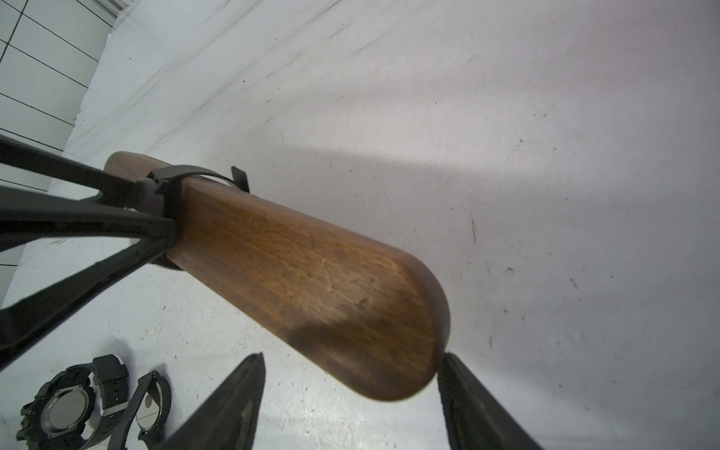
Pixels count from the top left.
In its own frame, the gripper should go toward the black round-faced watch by 0.282 m left and 0.173 m down.
